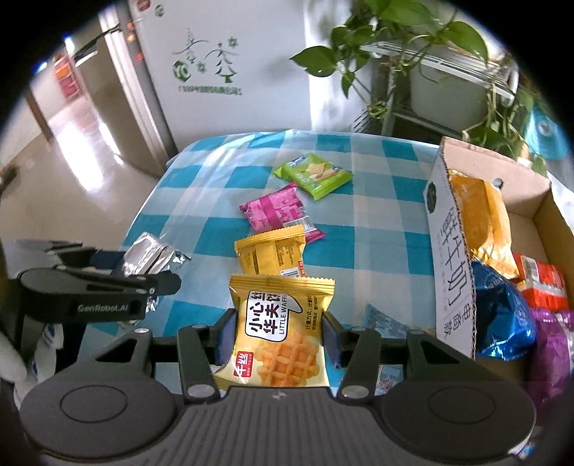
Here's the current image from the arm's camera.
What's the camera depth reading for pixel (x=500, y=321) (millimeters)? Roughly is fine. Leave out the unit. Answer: 134
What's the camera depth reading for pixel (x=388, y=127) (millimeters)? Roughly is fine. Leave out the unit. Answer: 584
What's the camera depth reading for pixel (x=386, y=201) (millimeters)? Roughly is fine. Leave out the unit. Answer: 304
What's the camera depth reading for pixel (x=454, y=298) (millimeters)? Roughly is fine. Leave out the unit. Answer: 169
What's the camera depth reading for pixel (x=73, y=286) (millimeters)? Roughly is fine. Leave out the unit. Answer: 119
